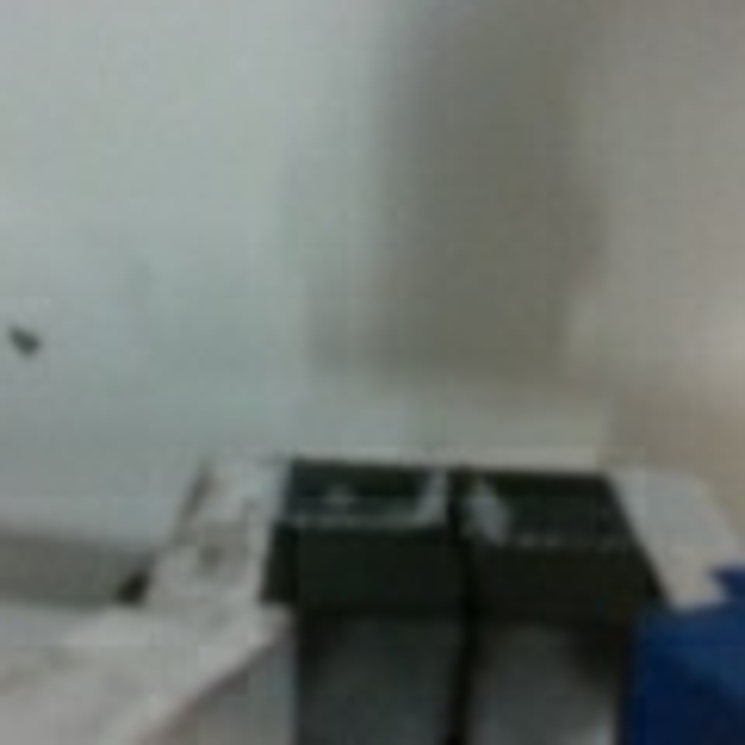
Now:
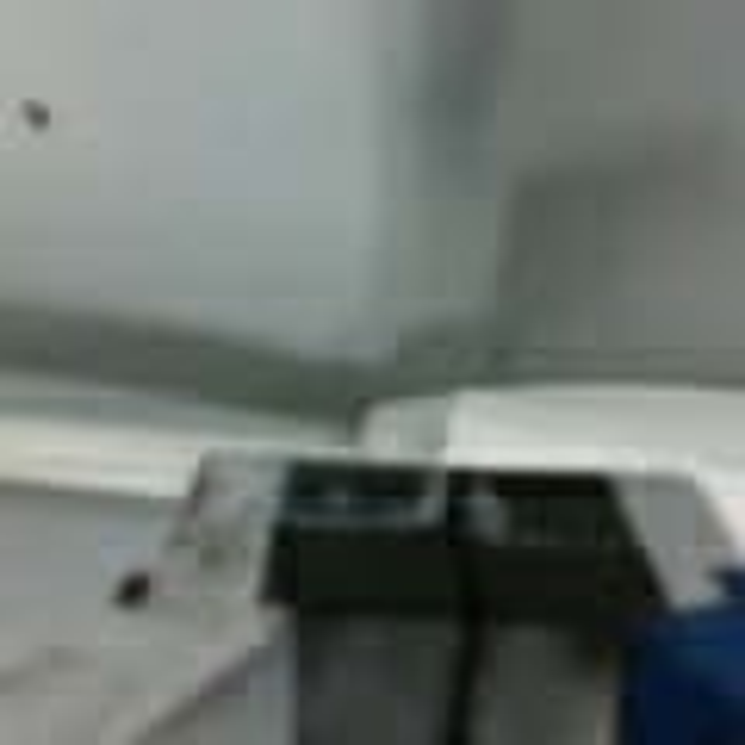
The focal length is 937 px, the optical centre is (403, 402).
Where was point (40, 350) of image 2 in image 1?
[28, 564]
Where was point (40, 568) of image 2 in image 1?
out of view
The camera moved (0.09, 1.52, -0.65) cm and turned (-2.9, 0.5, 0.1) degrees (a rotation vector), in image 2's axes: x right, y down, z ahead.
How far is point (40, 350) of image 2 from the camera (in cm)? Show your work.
Same point in image 1: (28, 564)
Lens distortion: small
With the camera's turn undone = (28, 564) rotated by (2.9, -0.5, -0.1) degrees = (22, 517)
Shift in y = 517 - 350 = 167 px
Pixels from centre = 517 - 402 = 115 px
Depth = (focal length * move down - pixels from centre * move ahead) / shift = (937 * 1.52 - 115 * (-0.65)) / 167 = (1424.24 - (-74.75)) / 167 = 1498.99 / 167 = 9.0 cm
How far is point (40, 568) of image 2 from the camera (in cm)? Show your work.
Same point in image 1: out of view, so can't triangulate
Depth by eye ≈ 10.5 cm
